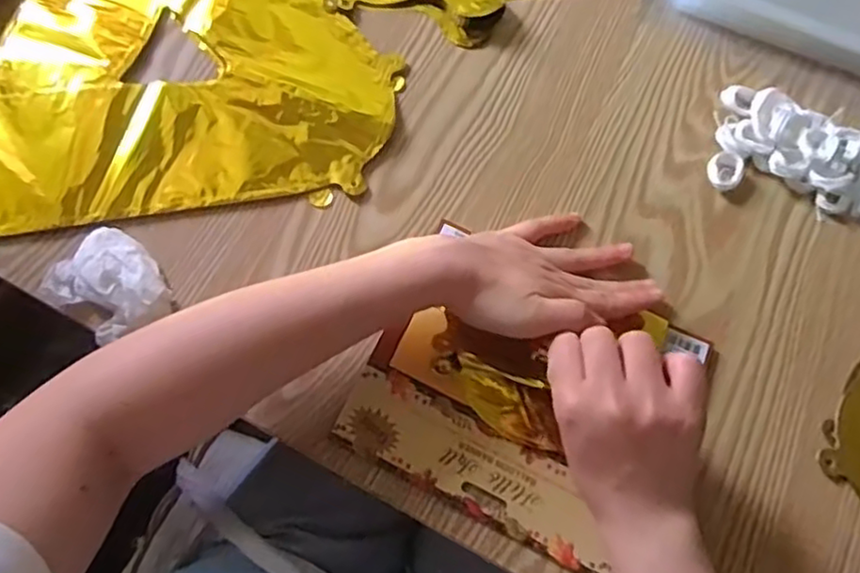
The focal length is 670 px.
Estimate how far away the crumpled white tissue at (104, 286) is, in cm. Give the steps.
Edge pixels: (84, 236), (159, 318)
Physical size ≈ 7.0 cm
Size in the image = √((159 - 84)² + (318 - 236)²) = 111 px
Depth = focal length · physical size / size in the image = 670 · 7.0 / 111 = 42.3 cm
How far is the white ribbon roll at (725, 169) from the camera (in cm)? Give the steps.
Edge pixels: (724, 150), (724, 192)
Physical size ≈ 2.9 cm
Size in the image = 192 - 150 = 42 px
Depth = focal length · physical size / size in the image = 670 · 2.9 / 42 = 46.3 cm
